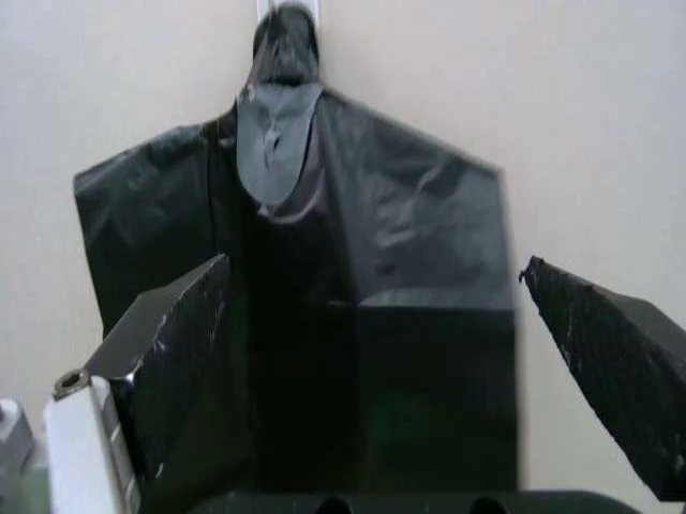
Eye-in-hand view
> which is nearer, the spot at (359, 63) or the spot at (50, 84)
That's the spot at (359, 63).
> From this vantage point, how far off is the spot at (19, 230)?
38.0 cm or so.
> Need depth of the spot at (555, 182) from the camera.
Looks like 25.0 cm.
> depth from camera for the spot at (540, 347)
The depth is 26.2 cm.
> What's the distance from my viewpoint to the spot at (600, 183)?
It's roughly 24.3 cm from the lens.
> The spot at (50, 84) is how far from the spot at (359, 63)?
Approximately 32.5 cm.
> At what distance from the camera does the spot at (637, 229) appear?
Estimated at 24.0 cm.
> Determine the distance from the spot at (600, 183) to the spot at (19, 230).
Approximately 55.1 cm.
